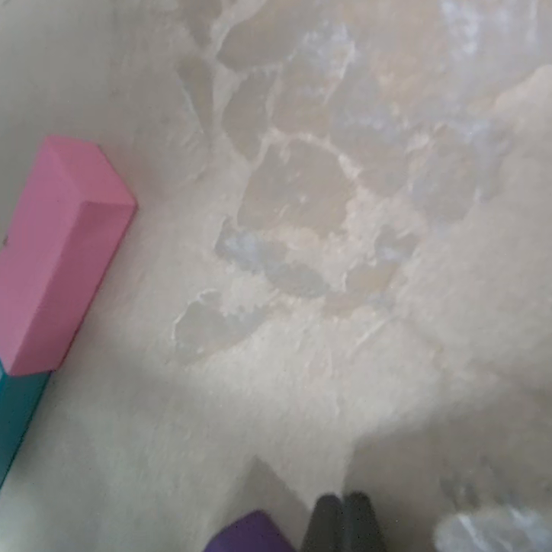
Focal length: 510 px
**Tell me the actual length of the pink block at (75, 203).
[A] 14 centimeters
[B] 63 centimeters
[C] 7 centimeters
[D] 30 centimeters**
[C]

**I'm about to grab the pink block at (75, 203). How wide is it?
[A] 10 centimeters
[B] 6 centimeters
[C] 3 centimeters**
[C]

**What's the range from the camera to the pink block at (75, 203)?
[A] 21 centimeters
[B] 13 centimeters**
[B]

